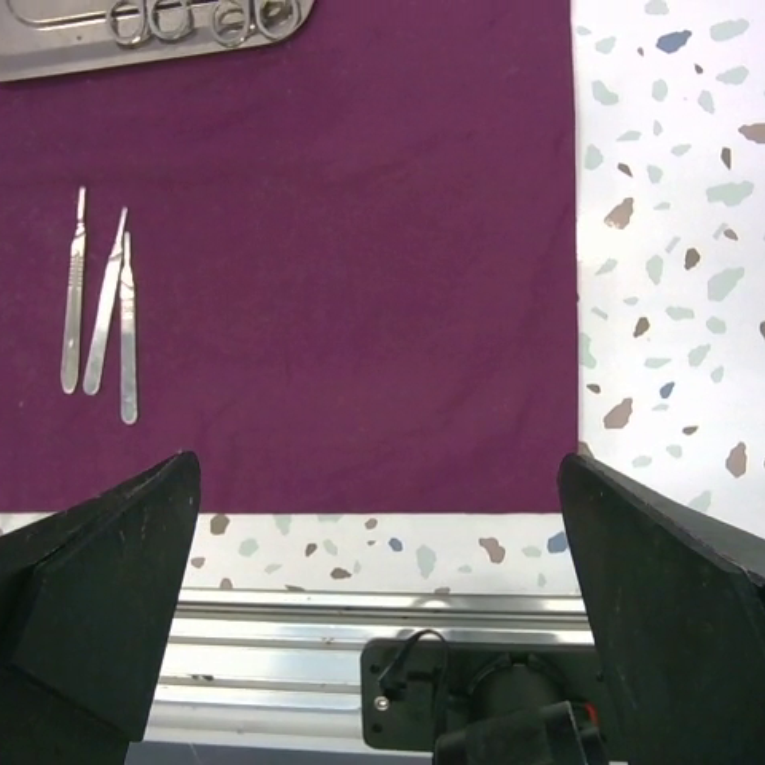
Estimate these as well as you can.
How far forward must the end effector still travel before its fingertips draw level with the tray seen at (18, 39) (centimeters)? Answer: 35.4 cm.
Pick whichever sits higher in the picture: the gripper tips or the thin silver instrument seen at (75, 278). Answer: The thin silver instrument seen at (75, 278).
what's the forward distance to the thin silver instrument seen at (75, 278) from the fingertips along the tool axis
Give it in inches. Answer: 9.5 in.
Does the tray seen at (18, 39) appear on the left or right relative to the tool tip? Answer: Left.
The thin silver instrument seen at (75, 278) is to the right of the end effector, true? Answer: No.
